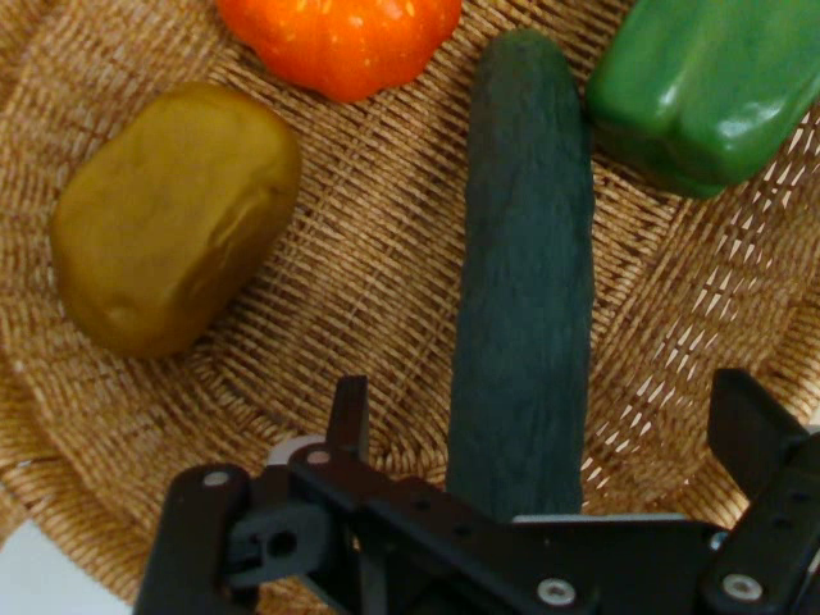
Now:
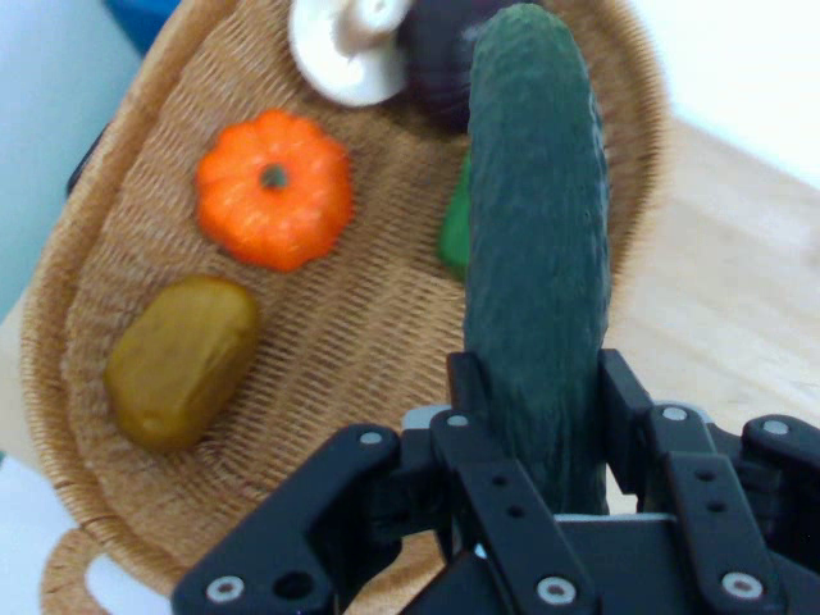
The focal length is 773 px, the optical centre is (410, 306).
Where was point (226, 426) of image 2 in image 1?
[233, 325]
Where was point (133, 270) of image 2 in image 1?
[109, 70]
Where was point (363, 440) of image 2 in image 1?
on the gripper
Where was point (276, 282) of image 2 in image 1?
[326, 118]
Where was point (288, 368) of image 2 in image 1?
[334, 252]
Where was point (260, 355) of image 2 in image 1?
[293, 227]
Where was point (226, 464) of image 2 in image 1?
[229, 381]
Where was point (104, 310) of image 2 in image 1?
[59, 126]
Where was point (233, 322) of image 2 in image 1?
[263, 169]
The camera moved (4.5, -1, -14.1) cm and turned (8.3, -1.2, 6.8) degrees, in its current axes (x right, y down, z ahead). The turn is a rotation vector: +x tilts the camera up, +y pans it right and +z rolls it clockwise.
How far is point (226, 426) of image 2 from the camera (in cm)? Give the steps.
Same point in image 1: (233, 325)
Lens distortion: small
With the camera's turn undone = (233, 325) rotated by (-8.3, 1.2, -6.8) degrees = (257, 458)
Disparity in y = 458 - 426 = 32 px
Pixels from centre = 458 - 306 = 152 px
Depth = (focal length * move down - pixels from centre * move ahead) / disparity = (773 * (-1) - 152 * (-14.1)) / 32 = (-773 - (-2143.2)) / 32 = 1370.2 / 32 = 42.8 cm
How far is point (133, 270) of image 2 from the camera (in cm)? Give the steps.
Same point in image 1: (109, 70)
Lens distortion: small
With the camera's turn undone = (109, 70) rotated by (-8.3, 1.2, -6.8) degrees = (118, 224)
Disparity in y = 224 - 270 = -46 px
Pixels from centre = 224 - 306 = -82 px
Depth = (focal length * move down - pixels from centre * move ahead) / disparity = (773 * (-1) - (-82) * (-14.1)) / (-46) = (-773 - 1156.2) / (-46) = -1929.2 / (-46) = 41.9 cm
